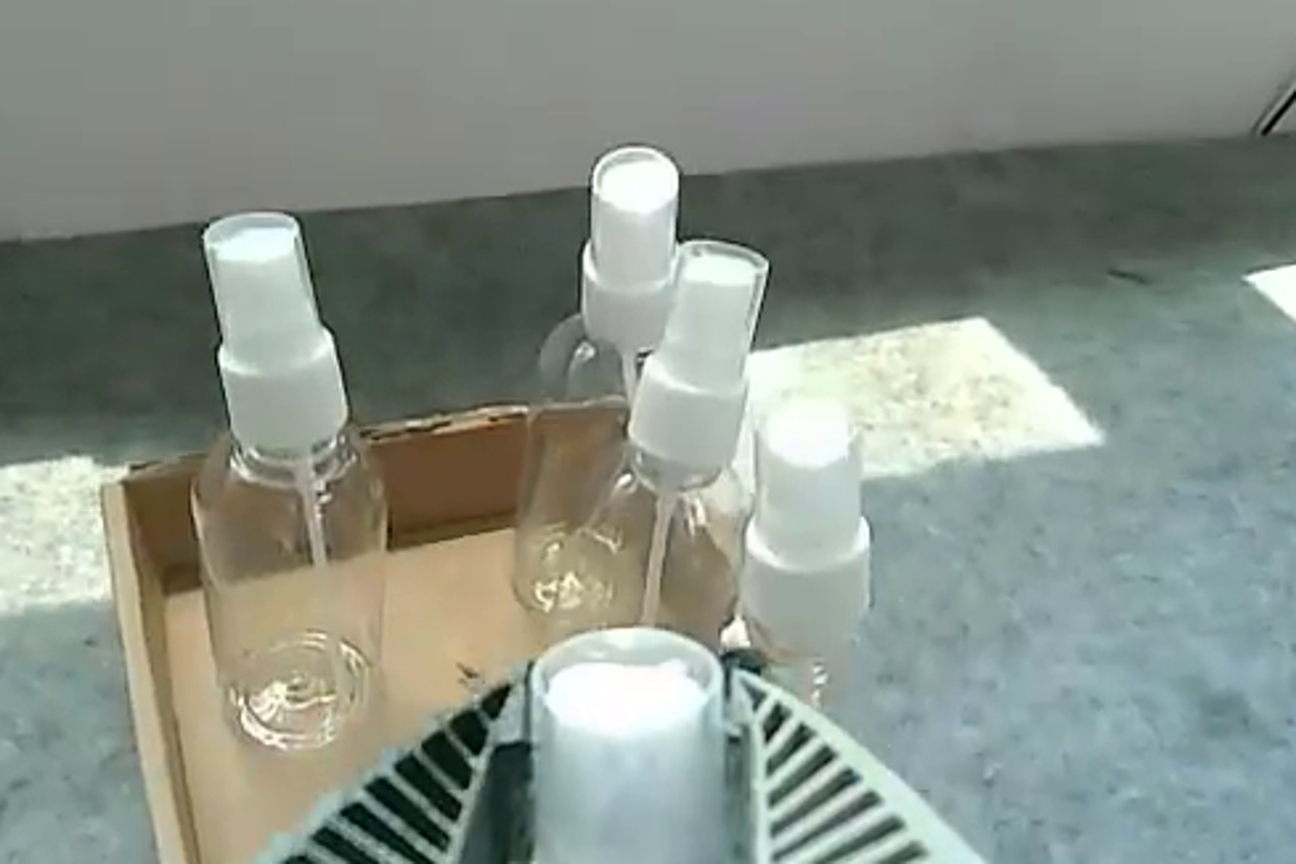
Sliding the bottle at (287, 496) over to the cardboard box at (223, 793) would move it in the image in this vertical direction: down.
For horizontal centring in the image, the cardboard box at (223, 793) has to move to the right.
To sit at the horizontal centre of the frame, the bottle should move right.
